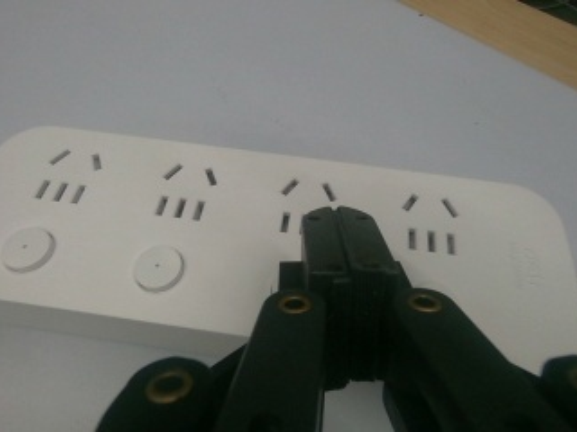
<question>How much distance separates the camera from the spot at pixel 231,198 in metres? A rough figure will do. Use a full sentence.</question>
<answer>In camera coordinates, the spot at pixel 231,198 has a depth of 0.13 metres.</answer>
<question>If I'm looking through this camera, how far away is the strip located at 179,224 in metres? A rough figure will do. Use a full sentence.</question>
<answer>The strip located at 179,224 has a depth from the camera of 0.13 metres.</answer>
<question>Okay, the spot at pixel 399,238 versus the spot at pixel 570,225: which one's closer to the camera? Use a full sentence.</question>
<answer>Looking at the spot at pixel 399,238 and the spot at pixel 570,225, the camera sits closer to the spot at pixel 399,238.</answer>
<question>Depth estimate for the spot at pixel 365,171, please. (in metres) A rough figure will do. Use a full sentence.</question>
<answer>As far as I can tell, the spot at pixel 365,171 is 0.14 metres from the camera.</answer>
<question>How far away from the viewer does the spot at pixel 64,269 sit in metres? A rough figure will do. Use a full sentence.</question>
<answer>Seen from the camera, the spot at pixel 64,269 lies at a depth of 0.12 metres.</answer>
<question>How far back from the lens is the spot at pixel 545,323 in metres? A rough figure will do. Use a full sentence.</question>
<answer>Looking through the camera, the spot at pixel 545,323 is about 0.11 metres away.</answer>
